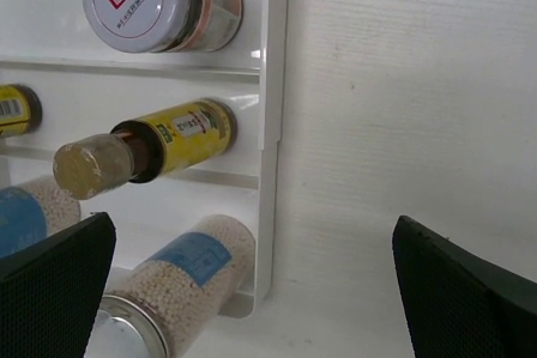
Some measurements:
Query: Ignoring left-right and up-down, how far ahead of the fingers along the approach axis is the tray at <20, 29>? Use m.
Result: Only counting the approach direction, the tray at <20, 29> is forward of the fingertip plane by 0.260 metres.
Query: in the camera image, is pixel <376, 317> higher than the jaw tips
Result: No.
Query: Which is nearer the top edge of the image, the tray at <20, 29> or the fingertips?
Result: The tray at <20, 29> is nearer the top of the image than the fingertips.
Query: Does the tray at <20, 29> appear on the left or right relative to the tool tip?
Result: The lateral correction needed for the tray at <20, 29> is to the left.
